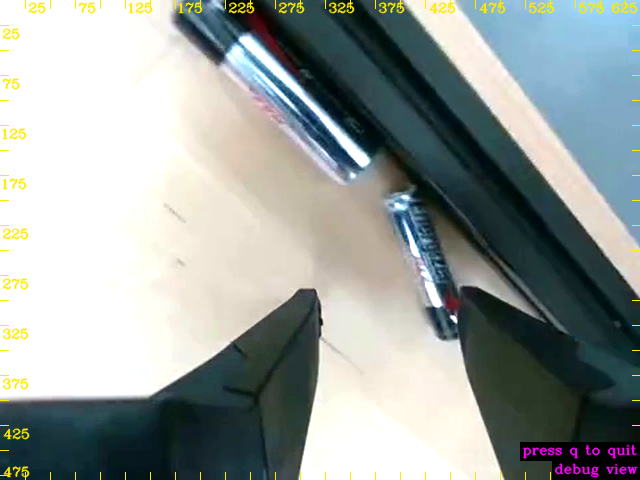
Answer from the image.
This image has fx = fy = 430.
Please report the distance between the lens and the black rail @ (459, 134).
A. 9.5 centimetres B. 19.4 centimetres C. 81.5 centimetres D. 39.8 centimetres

A.

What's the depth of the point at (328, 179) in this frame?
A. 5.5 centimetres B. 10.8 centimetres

B.

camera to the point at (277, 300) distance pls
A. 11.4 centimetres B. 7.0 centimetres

A.

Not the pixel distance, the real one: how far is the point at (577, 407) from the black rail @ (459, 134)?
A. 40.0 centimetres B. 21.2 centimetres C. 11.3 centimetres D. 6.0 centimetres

D.

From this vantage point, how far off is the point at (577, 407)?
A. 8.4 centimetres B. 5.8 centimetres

B.

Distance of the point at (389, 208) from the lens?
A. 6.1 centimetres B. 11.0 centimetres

B.

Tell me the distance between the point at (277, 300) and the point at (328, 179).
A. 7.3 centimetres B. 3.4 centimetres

B.

